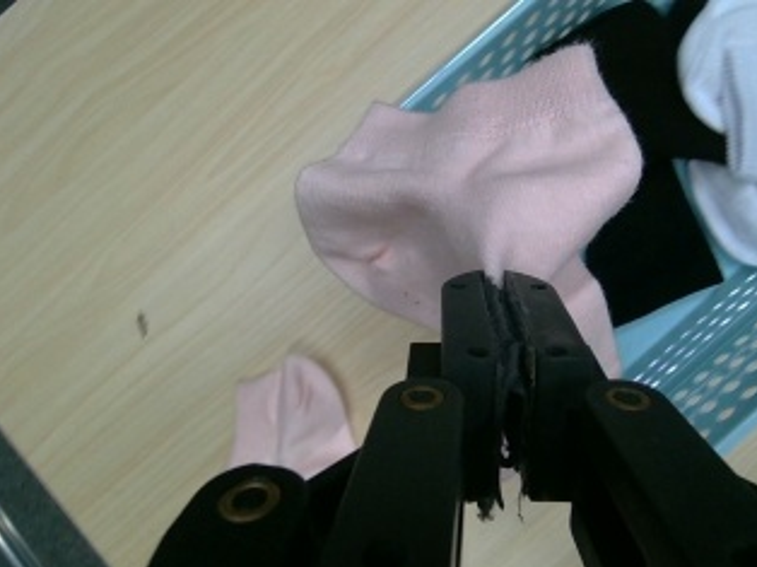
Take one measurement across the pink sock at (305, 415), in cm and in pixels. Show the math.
True size ≈ 6.7 cm
Endpoints: (238, 409), (345, 420)
Apparent size = √((345 − 238)² + (420 − 409)²) = 108 px
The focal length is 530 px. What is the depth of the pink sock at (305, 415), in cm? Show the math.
Distance from the camera = focal length × true size / apparent size = 530 × 6.7 / 108 = 32.9 cm
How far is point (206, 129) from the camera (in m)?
0.330
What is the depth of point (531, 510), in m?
0.310
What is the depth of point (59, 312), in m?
0.329
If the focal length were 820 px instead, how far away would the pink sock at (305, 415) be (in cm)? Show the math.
Distance from the camera = focal length × true size / apparent size = 820 × 6.7 / 108 = 50.9 cm
